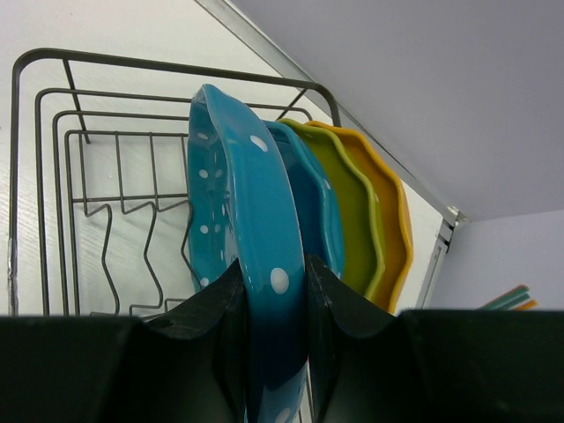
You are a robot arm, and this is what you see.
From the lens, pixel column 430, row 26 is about 34.8 cm away.
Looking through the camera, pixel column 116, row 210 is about 32.7 cm away.
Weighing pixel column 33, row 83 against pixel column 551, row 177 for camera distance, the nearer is pixel column 33, row 83.
